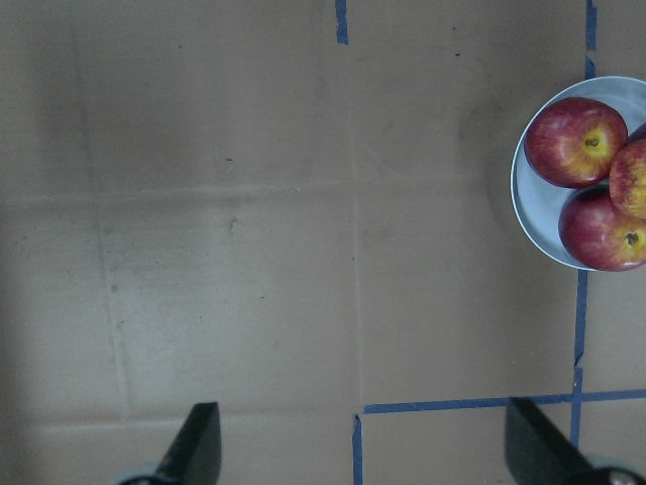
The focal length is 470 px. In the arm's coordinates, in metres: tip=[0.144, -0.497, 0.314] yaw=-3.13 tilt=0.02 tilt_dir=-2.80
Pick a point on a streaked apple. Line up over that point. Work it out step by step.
Streaked apple: at (575, 136)
Going straight down, the gripper lands at: (333, 270)
Offset right in the picture ≈ 0.201 m
Offset up in the picture ≈ 0.119 m
Picture right, in the arm's axes = (cos(yaw), sin(yaw)) = (cos(-3.13), sin(-3.13)) = (-1.000, -0.012)
Picture up, in the arm's axes = (-sin(yaw), cos(yaw)) = (0.012, -1.000)
Move = offset right * picture right + offset up * picture up = 0.201 * (-1.000, -0.012) + 0.119 * (0.012, -1.000) = (-0.200, -0.121) m
Target = tip + move = (0.144, -0.497) + (-0.200, -0.121) = (-0.056, -0.618) m
Distance to move = sqrt((-0.200)^2 + (-0.121)^2) = 0.234 m
Already lined up (within 0.02 m)? 0.234 >= 0.02, so no
